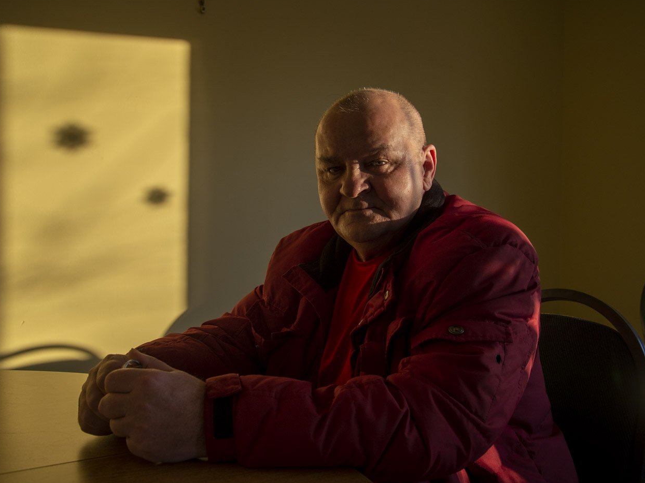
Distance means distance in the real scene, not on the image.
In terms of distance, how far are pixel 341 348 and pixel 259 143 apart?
177cm

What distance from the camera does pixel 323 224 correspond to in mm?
1602

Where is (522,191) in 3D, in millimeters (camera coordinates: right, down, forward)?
(1178, -296, 3576)

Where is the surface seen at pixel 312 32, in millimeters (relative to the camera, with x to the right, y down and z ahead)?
(-48, -1035, 2986)

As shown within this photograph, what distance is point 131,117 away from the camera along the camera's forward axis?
2611 millimetres

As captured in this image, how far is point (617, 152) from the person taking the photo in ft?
10.8

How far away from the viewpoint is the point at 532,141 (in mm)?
3595

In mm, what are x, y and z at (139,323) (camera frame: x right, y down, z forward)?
(-805, 360, 2642)

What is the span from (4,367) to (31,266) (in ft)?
1.35

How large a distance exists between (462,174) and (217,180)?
1418 millimetres

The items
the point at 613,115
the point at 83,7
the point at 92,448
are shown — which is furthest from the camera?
the point at 613,115

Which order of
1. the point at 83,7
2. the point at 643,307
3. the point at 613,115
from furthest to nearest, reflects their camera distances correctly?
the point at 613,115 > the point at 83,7 > the point at 643,307

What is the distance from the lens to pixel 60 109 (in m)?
2.47

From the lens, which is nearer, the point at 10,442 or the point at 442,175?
the point at 10,442

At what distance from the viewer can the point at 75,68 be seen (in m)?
2.49

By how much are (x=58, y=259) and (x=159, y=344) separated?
1.44 meters

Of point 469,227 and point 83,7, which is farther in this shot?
point 83,7

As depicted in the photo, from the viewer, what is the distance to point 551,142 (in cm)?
364

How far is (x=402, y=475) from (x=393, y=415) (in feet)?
0.29

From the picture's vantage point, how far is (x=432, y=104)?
332 centimetres

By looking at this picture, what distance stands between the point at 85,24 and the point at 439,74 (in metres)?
1.83

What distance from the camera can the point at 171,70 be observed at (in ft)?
8.80

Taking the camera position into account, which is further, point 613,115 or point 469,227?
point 613,115
